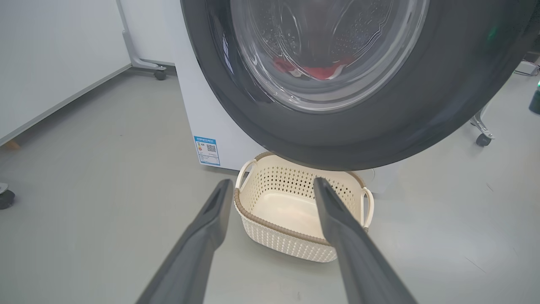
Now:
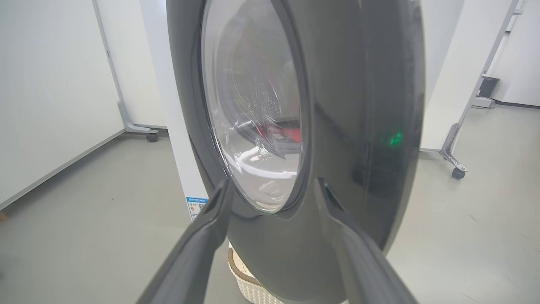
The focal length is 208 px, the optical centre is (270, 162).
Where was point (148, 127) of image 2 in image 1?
[156, 63]
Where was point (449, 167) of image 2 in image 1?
[474, 133]
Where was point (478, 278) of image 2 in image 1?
[482, 245]
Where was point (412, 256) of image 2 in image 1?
[418, 216]
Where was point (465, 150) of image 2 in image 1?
[496, 117]
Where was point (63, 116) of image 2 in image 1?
[65, 43]
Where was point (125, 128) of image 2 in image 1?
[132, 63]
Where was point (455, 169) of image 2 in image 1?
[481, 135]
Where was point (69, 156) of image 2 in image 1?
[75, 88]
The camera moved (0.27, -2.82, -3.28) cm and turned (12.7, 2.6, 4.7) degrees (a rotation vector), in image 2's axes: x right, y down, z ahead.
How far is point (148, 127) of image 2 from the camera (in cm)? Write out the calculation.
Same point in image 1: (156, 63)
Lens distortion: small
Corrected for the turn = (156, 63) rotated by (-12.7, -2.6, -4.7) degrees = (146, 122)
Disparity in y = 122 − 127 = -5 px, too small to triangulate
Estimated depth ≈ 121.8 cm
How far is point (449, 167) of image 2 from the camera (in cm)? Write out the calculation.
Same point in image 1: (474, 133)
Lens distortion: too large to triangulate
Estimated depth ≈ 109.5 cm
